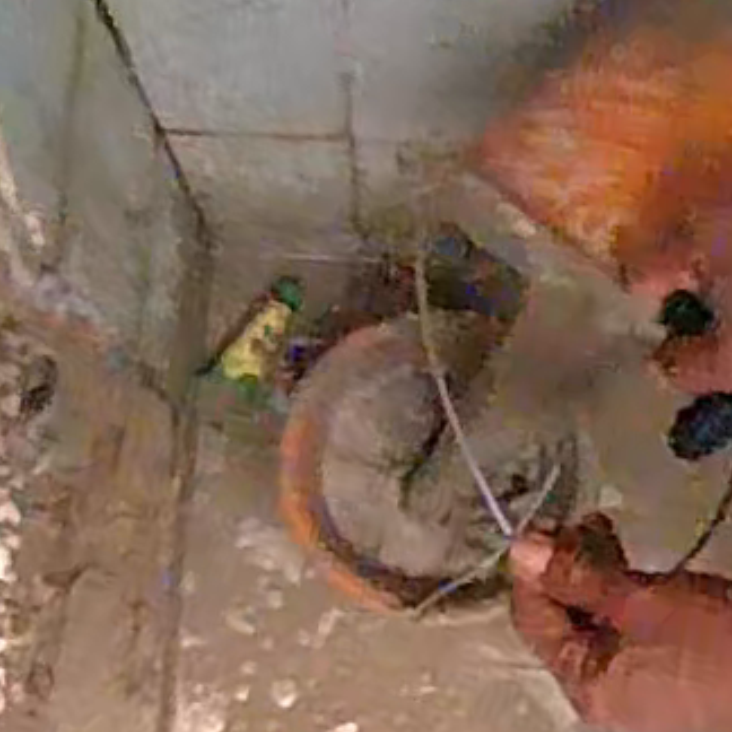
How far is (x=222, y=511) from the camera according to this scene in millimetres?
1242

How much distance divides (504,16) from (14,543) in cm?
74.1

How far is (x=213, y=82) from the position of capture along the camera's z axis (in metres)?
0.85

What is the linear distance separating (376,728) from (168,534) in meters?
0.26

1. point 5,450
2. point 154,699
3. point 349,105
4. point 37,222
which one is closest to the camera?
point 37,222

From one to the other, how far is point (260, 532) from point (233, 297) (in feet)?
0.73

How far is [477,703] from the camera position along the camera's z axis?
1.23 meters

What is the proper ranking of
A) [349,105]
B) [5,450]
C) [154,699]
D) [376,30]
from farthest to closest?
[5,450]
[154,699]
[349,105]
[376,30]

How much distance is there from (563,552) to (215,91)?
1.402ft

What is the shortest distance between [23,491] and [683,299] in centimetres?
87.8

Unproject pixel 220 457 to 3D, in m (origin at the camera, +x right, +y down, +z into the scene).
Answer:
(-0.136, 0.085, 1.257)

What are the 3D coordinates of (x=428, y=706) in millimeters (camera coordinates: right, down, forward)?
(55, 305, 1227)

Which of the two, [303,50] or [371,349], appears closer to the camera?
[303,50]

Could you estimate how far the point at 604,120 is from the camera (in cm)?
59.2

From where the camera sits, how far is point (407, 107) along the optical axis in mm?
895

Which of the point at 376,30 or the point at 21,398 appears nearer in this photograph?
the point at 376,30

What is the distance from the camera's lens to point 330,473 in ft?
3.77

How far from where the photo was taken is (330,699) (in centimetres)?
121.8

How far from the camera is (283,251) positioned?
126.1cm

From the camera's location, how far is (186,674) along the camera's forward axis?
1.21 m

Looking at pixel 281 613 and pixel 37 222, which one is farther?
pixel 281 613

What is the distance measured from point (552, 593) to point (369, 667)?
68.6 cm

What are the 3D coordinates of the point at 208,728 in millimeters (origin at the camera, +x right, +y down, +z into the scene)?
(-139, 320, 1195)
